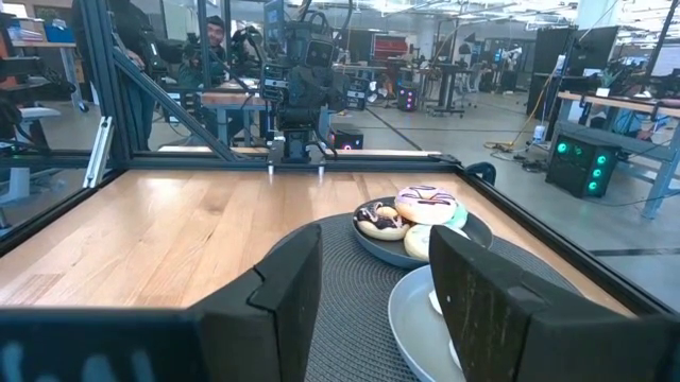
The side of the gripper that the dark plate at 388,250 is on is the right.
Measured against the claw, the light grey plate at 417,323 lies right.
The sideways correction needed to align the end effector with the chocolate donut at 384,226 is 2in right.
Ignoring sideways offset, the chocolate donut at 384,226 is ahead of the fingertips along the gripper's axis by 13in.
Only counting the approach direction, the dark plate at 388,250 is forward of the fingertip plane by 10in.
The TCP, moving up or down in the tool frame to center on the light grey plate at 417,323, needs to go 7in down.
